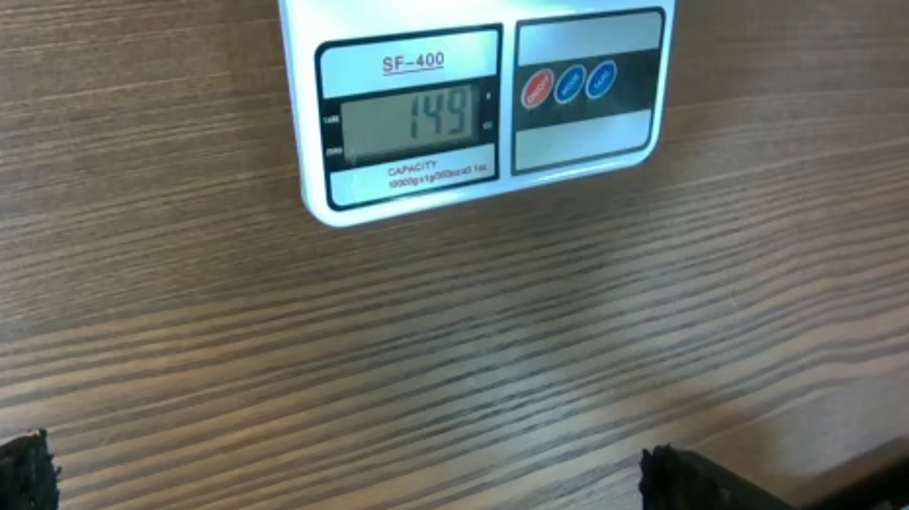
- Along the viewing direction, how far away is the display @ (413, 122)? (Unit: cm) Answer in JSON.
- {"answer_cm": 21.4}
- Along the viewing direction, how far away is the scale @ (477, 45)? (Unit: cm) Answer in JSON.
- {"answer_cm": 21.3}
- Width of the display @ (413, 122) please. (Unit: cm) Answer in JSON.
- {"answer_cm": 1.9}
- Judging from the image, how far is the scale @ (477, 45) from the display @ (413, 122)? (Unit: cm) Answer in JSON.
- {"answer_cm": 3.4}
